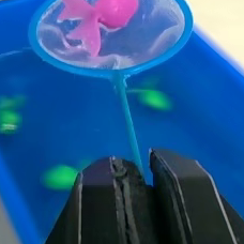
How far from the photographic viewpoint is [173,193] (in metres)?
0.07

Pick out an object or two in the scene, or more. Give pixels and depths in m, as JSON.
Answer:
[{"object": "pink fish", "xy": [103, 13], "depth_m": 0.190}]

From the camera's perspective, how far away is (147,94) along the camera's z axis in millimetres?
340

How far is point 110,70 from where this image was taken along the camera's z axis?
0.18 m

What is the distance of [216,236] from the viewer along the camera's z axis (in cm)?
6.3

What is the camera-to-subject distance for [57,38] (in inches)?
7.53

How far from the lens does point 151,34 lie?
189 mm

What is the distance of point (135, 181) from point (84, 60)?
0.12 metres

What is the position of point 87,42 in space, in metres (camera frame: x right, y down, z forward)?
(-0.016, -0.036, 0.190)

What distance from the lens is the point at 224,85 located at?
0.31m

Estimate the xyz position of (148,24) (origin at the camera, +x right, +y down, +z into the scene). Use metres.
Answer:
(0.012, -0.044, 0.190)

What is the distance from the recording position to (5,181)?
0.793ft

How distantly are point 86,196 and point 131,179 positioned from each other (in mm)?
11
